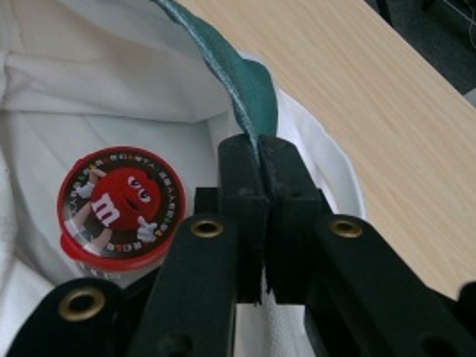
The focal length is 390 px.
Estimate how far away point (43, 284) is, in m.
0.216
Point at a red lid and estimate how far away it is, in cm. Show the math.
Location: (122, 191)
Endpoints: (57, 208), (184, 208)
Size in pixels = 184 − 57 = 127 px
Physical size ≈ 6.2 cm
Depth = focal length × physical size / size in pixels = 390 × 6.2 / 127 = 19.0 cm
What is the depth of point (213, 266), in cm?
6.1
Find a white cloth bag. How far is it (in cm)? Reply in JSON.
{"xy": [27, 61], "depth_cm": 27.6}
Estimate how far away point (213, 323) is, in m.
0.050
